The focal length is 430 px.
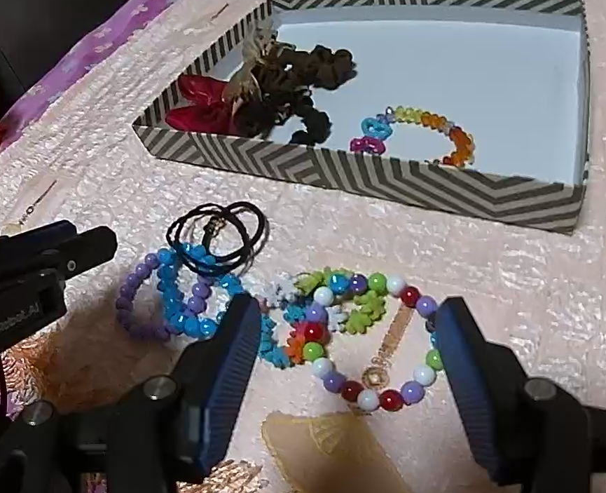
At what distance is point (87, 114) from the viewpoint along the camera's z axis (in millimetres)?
480

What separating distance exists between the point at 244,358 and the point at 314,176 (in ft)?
0.553

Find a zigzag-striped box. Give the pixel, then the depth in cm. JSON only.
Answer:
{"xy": [399, 186], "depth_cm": 22.4}

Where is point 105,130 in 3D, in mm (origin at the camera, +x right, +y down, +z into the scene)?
(-223, -122, 430)

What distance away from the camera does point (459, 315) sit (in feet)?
0.342

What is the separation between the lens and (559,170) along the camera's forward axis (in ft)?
0.695

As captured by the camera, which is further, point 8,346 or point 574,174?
point 574,174

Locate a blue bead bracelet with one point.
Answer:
(175, 298)

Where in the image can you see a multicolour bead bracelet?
(385, 396)

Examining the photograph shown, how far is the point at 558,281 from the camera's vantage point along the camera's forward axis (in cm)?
17.9

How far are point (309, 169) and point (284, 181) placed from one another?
32 mm

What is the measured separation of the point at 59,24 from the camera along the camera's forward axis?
45.64 inches

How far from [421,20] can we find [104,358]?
1.259 feet

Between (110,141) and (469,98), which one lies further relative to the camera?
(110,141)

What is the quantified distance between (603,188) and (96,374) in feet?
1.037

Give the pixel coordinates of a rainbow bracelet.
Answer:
(427,130)

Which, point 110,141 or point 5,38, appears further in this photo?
point 5,38

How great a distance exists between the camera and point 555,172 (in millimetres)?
212

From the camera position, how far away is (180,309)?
0.773 feet

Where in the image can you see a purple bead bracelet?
(129, 312)

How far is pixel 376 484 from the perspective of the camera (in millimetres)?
157

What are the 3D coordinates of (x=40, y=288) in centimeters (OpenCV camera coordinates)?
(-10.0, 1.9, 14.0)
